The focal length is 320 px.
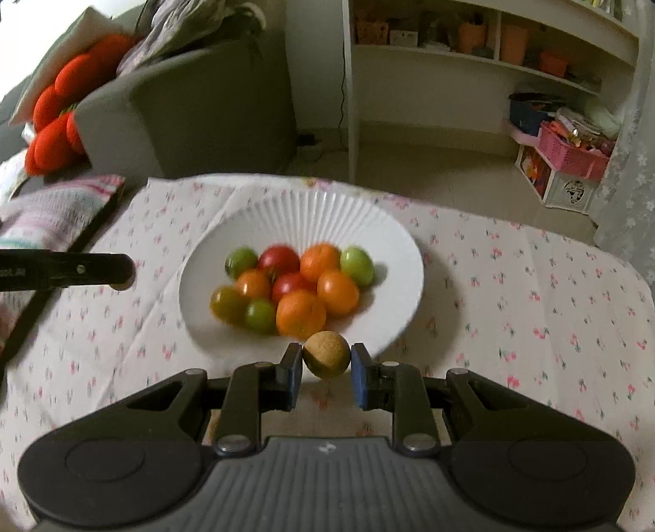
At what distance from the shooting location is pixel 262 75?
2.416ft

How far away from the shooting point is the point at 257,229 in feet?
1.047

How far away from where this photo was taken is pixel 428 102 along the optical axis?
3.576ft

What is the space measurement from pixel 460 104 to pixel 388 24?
1.519ft

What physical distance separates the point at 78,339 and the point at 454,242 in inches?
17.44

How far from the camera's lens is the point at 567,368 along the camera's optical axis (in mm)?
211

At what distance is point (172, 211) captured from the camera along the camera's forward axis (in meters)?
0.417

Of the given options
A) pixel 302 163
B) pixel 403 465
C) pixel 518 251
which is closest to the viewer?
pixel 403 465

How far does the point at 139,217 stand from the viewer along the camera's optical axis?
1.364ft

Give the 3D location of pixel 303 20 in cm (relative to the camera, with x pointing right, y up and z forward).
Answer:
(-8.4, 89.0, 88.2)

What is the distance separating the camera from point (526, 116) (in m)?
0.905

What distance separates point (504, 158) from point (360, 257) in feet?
4.155

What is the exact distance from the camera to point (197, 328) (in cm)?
22.8

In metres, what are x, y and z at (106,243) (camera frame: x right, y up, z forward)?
(-0.326, 0.037, 0.382)

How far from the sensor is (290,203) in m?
0.332

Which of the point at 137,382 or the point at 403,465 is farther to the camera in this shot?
the point at 137,382

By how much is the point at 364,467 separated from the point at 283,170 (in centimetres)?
109.7

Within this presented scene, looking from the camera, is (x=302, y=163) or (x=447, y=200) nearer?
(x=447, y=200)

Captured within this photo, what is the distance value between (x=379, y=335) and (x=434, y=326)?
74 millimetres

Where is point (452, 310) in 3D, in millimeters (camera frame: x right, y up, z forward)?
(115, -41, 272)

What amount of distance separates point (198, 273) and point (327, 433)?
7.02 inches

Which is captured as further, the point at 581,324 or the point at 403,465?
the point at 581,324

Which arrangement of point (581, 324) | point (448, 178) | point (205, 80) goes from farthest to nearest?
point (448, 178) → point (205, 80) → point (581, 324)
